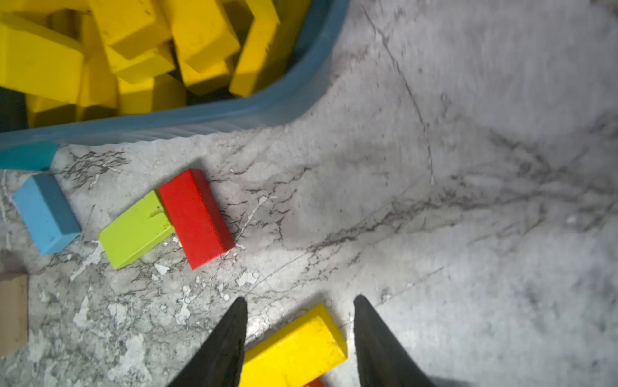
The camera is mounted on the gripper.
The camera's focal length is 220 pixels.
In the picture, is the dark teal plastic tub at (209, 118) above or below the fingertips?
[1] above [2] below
1
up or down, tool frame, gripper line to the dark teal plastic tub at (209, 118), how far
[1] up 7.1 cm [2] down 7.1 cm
1
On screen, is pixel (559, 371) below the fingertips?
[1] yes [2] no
1
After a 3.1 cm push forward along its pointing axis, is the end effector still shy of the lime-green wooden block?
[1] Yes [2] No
1
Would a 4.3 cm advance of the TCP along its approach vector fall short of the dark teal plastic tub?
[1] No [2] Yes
1
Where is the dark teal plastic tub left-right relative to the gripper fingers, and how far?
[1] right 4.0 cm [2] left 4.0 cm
2
